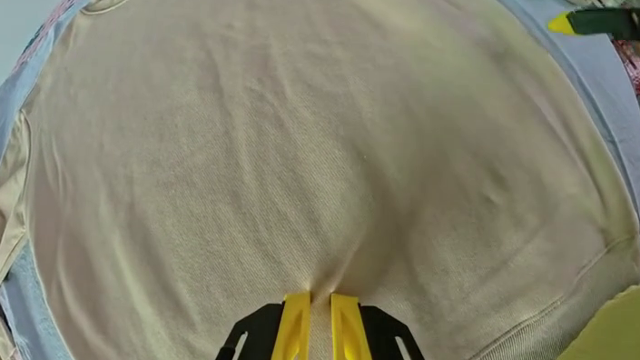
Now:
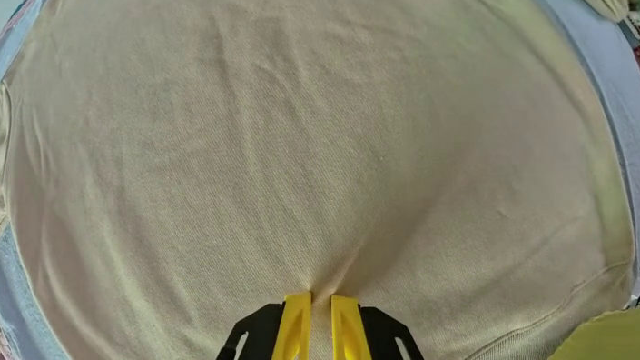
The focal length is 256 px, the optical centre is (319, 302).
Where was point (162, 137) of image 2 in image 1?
[168, 156]
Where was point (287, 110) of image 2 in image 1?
[277, 123]
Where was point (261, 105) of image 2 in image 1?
[254, 121]
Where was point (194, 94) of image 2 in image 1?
[195, 116]
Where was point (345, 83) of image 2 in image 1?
[327, 94]
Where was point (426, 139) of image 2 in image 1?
[407, 136]
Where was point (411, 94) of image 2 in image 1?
[389, 97]
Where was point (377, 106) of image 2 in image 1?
[358, 112]
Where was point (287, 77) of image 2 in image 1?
[275, 95]
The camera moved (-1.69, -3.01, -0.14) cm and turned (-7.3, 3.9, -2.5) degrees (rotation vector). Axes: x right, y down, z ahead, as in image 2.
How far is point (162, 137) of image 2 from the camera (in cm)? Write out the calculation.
Same point in image 1: (168, 156)
Lens distortion: too large to triangulate
Depth by eye: about 17.8 cm
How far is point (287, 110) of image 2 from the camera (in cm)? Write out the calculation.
Same point in image 1: (277, 123)
Lens distortion: too large to triangulate
Depth by eye: about 17.0 cm
